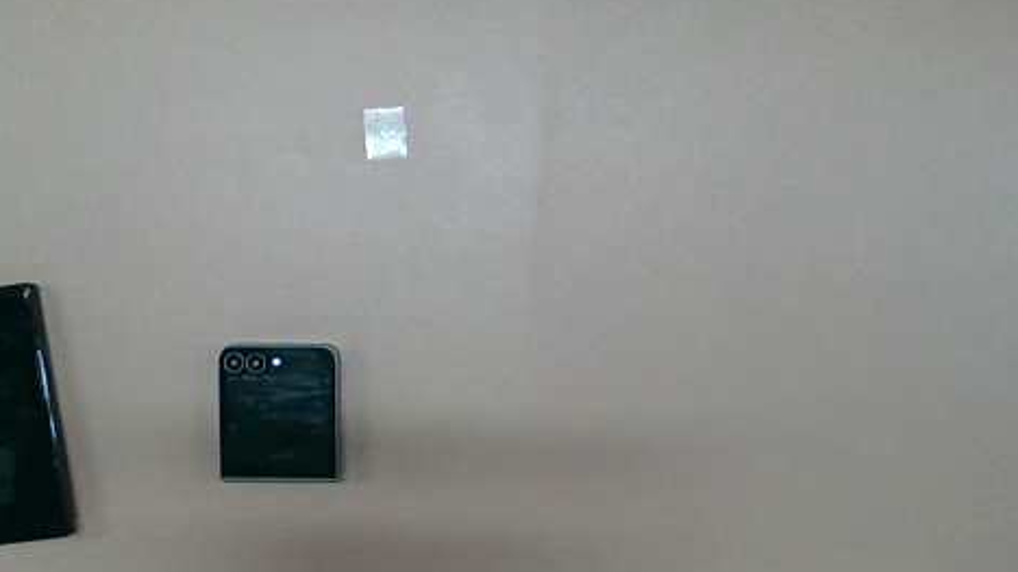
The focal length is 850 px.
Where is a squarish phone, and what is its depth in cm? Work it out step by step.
Pixel: (279, 414)
Edge pixels: (279, 344), (279, 481)
Span in pixels = 481 - 344 = 137 px
Actual span ≈ 8.4 cm
Depth = focal length * actual span / span in pixels = 850 * 8.4 / 137 = 52.1 cm
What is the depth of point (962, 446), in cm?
51.0
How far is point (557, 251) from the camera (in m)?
0.505
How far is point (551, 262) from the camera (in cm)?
50.5
